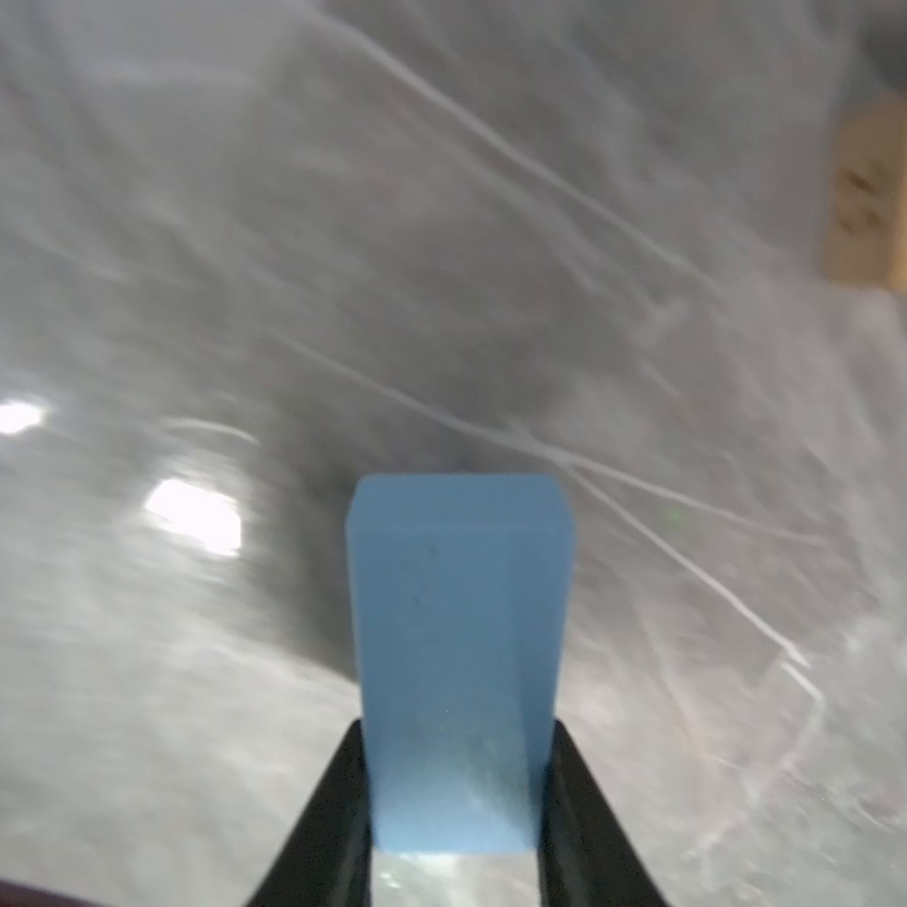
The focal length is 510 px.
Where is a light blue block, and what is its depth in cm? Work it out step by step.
Position in the image: (490, 688)
Opposite edges: (357, 663), (558, 663)
Apparent span = 558 - 357 = 201 px
Actual span ≈ 2.8 cm
Depth = focal length · actual span / apparent span = 510 · 2.8 / 201 = 7.1 cm
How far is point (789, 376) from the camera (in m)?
0.095
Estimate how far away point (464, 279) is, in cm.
8.0
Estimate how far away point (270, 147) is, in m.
0.069
